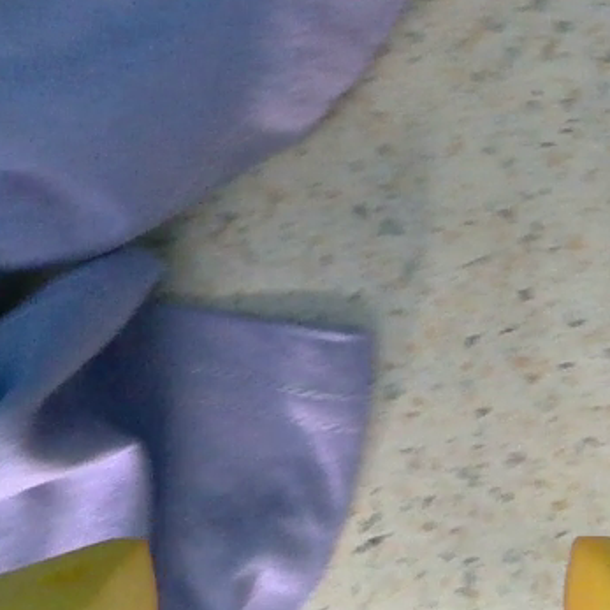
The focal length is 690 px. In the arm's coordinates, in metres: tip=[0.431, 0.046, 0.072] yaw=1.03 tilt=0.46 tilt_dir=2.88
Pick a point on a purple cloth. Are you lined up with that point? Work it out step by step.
Purple cloth: pixel (27, 72)
Going straight down, the gripper lands at: (394, 472)
Offset right in the image ~ -0.063 m
Offset up in the image ~ 0.080 m
Image right, in the arm's axes = (cos(yaw), sin(yaw)) = (cos(1.03), sin(1.03)) = (0.515, 0.857)
Image up, in the arm's axes = (-sin(yaw), cos(yaw)) = (-0.857, 0.515)
Move = offset right * image right + offset up * image up = -0.063 * (0.515, 0.857) + 0.080 * (-0.857, 0.515) = (-0.101, -0.013) m
Target = tip + move = (0.431, 0.046) + (-0.101, -0.013) = (0.330, 0.033) m
Distance to move = sqrt((-0.101)**2 + (-0.013)**2) = 0.102 m
Lined up (within 0.02 m)? 0.102 >= 0.02, so no
